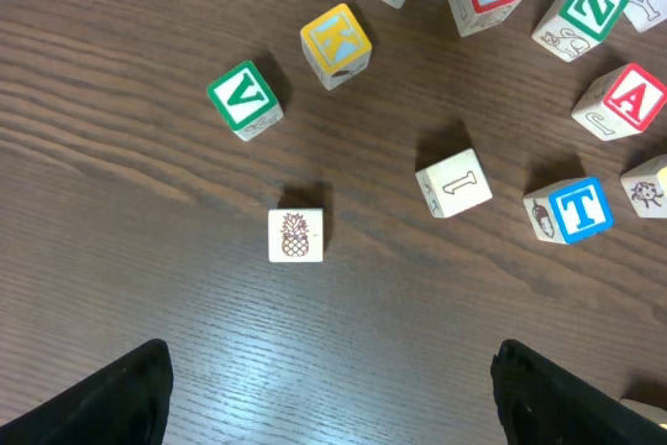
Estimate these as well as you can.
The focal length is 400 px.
Relative to my fingers, the green-lettered cube located at x=242, y=97 is on my left.
Relative to where the gripper currently aims, the yellow-topped cube located at x=335, y=42 lies 0.4 cm right and 6.5 cm up.
For the pineapple block located at x=294, y=223 versus the white blue-L cube located at x=568, y=210, the item nearer the tool tip is the pineapple block.
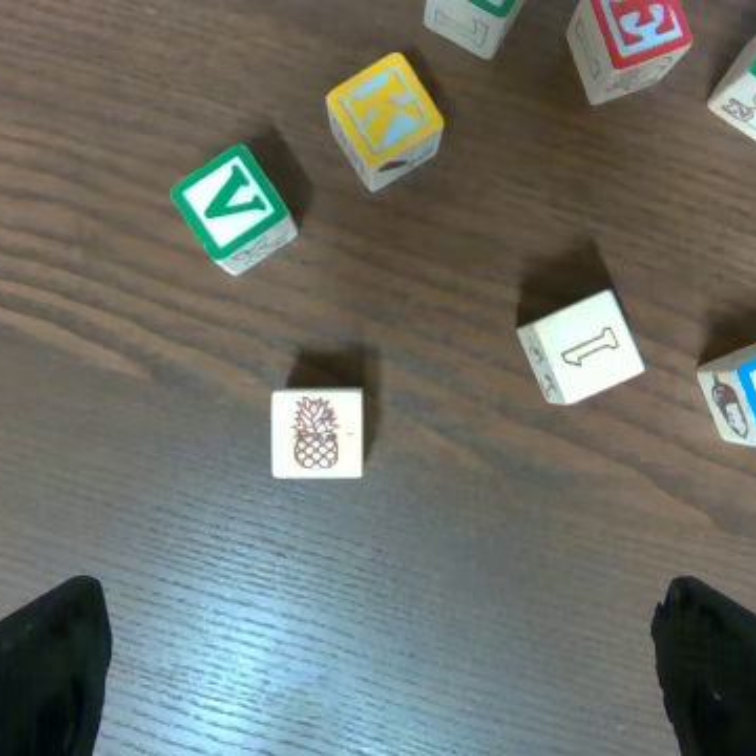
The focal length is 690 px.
Relative to my fingers, the green-lettered cube located at x=229, y=200 is on my left.
Relative to where the gripper currently aims, the yellow-topped cube located at x=387, y=124 lies 0.4 cm right and 4.8 cm up.
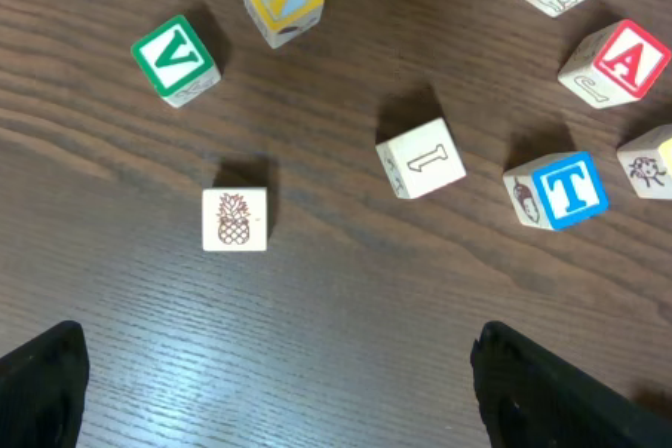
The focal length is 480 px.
Relative to my fingers, the pineapple block located at x=235, y=205 is on my left.
Relative to where the gripper currently aims, the yellow-topped cube located at x=284, y=0 lies 0.4 cm right and 4.9 cm up.
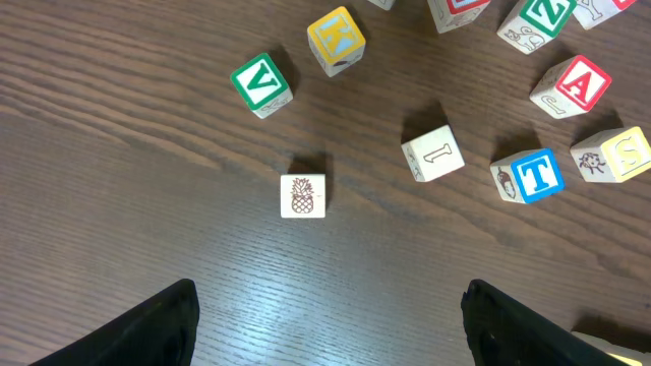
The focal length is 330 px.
Relative to my fingers, the green-lettered cube located at x=258, y=80 is on my left.
Relative to where the gripper currently aims, the yellow-topped cube located at x=338, y=42 lies 0.7 cm right and 6.0 cm up.
